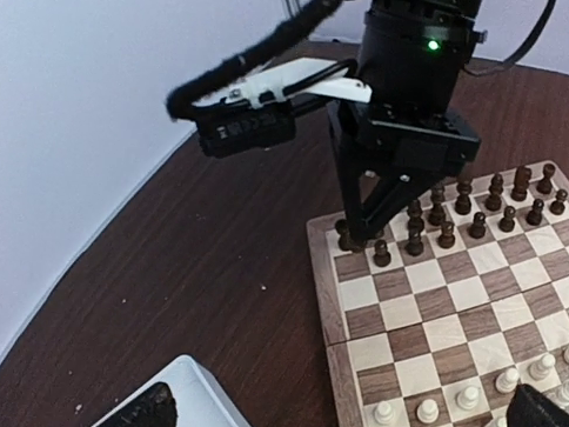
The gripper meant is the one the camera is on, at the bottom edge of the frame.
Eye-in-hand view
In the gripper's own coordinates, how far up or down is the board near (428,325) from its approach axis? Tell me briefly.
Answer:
Go 13.1 cm down.
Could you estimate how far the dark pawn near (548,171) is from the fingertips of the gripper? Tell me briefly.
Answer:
35.3 cm in a straight line.
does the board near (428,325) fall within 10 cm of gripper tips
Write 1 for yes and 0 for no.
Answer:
0
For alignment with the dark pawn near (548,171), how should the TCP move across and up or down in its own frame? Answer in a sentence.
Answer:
It's 20.8 cm to the right and 3.0 cm down in the gripper's frame.
